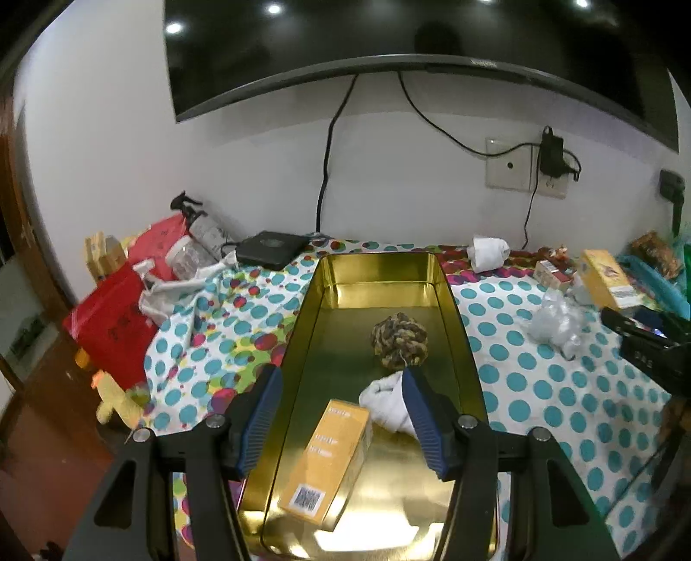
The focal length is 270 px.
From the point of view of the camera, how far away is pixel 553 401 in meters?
0.184

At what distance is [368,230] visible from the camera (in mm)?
476

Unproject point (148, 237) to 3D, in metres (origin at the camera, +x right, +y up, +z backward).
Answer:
(-0.444, 0.138, -0.484)

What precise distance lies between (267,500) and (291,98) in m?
0.534

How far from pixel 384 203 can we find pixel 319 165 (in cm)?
13.1

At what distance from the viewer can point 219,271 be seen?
435 millimetres

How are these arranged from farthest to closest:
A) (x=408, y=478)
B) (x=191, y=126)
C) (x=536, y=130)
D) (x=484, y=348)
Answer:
(x=191, y=126) > (x=536, y=130) > (x=484, y=348) > (x=408, y=478)

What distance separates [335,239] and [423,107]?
29.0cm

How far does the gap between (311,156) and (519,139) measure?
0.363 metres

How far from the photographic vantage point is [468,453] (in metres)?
0.059

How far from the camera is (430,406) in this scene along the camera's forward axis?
85mm

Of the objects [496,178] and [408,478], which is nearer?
[408,478]

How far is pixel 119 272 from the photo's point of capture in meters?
0.329

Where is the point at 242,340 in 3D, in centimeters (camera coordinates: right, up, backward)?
(-12.3, -5.3, -31.4)

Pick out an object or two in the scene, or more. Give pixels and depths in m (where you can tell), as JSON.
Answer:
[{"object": "black box", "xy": [271, 248], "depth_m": 0.461}, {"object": "dark screen", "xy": [388, 39]}, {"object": "brown rope ball", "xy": [399, 340]}, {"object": "orange box", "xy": [328, 462], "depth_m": 0.136}, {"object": "white roll", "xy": [488, 253], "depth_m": 0.346}, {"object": "white cloth", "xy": [386, 403], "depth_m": 0.184}]

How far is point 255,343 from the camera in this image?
307mm

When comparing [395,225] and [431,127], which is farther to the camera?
[395,225]

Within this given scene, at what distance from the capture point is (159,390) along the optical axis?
252mm
